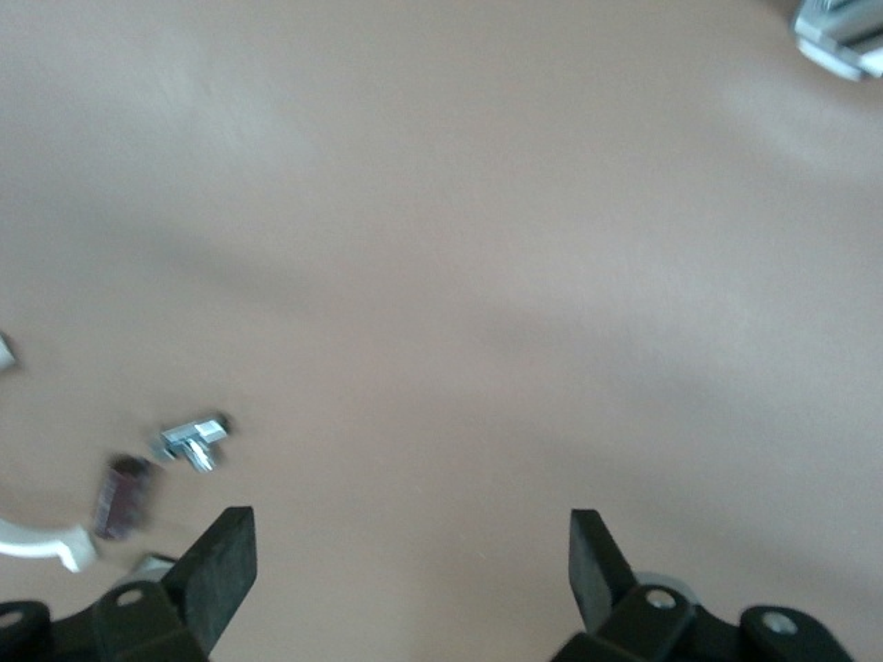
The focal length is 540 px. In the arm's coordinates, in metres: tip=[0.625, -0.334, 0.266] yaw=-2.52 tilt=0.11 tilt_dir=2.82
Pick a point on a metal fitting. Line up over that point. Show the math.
Metal fitting: at (193, 442)
Going straight down, the gripper lands at: (410, 355)
Offset right in the image ≈ -0.172 m
Offset up in the image ≈ -0.060 m
Image right, in the arm's axes = (cos(yaw), sin(yaw)) = (cos(-2.52), sin(-2.52)) = (-0.813, -0.582)
Image up, in the arm's axes = (-sin(yaw), cos(yaw)) = (0.582, -0.813)
Move = offset right × image right + offset up × image up = -0.172 × (-0.813, -0.582) + (-0.060) × (0.582, -0.813) = (0.105, 0.149) m
Goal = tip + move = (0.625, -0.334) + (0.105, 0.149) = (0.730, -0.185) m
Length of the move = √(0.105² + 0.149²) = 0.182 m
Lined up before moving (within 0.02 m)? 0.182 ≥ 0.02, so no
